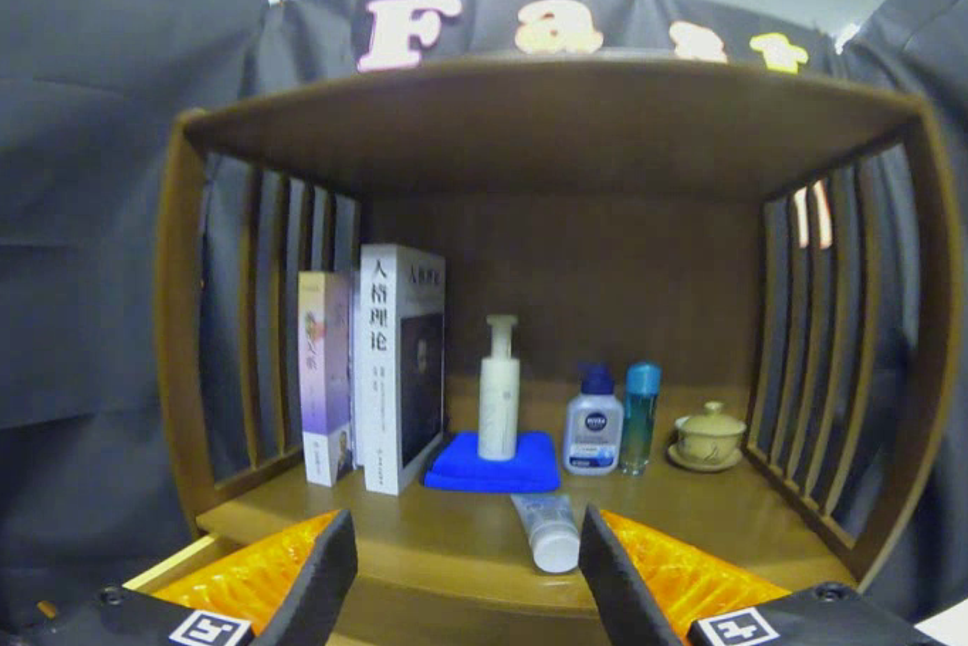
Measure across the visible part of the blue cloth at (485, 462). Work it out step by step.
Real span ≈ 13.4 cm
Edges: (433, 462), (557, 462)
Span in pixels = 557 - 433 = 124 px
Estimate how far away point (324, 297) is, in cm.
41.5
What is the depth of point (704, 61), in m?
0.215
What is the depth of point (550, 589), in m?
0.275
